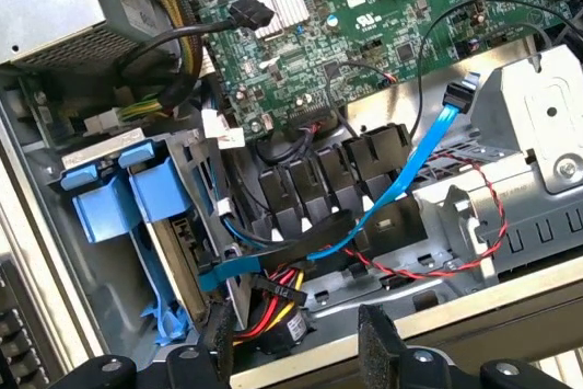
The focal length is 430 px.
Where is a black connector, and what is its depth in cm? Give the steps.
Location: (249, 12)
Opposite edges: (232, 3), (266, 25)
Apparent span = sqrt((266 - 232)^2 + (25 - 3)^2) = 40 px
True span ≈ 2.6 cm
Depth = focal length * true span / apparent span = 430 * 2.6 / 40 = 27.9 cm
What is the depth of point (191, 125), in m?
0.33
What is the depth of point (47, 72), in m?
0.24
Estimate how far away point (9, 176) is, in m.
0.21
